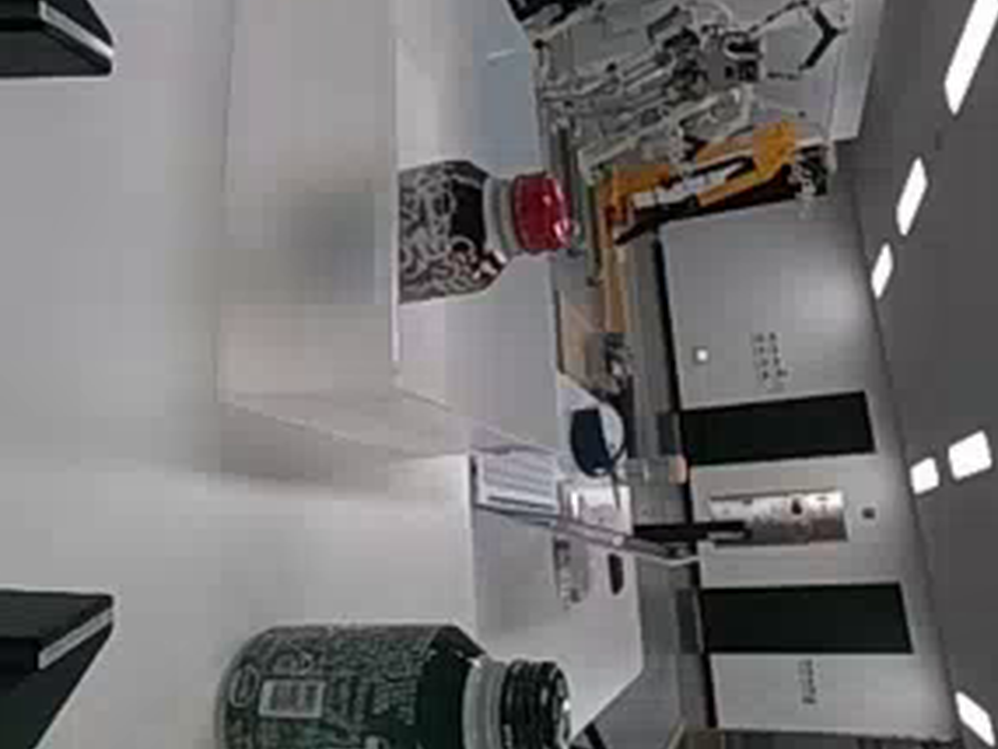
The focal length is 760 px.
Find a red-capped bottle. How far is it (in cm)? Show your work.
Position in the image: (481, 218)
Edge pixels: (486, 176), (486, 285)
Apparent size = 285 - 176 = 109 px
Actual size ~ 5.1 cm
Depth = focal length * actual size / apparent size = 760 * 5.1 / 109 = 35.6 cm
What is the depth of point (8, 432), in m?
0.23
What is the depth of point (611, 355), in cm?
456.2
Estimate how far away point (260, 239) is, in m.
0.34
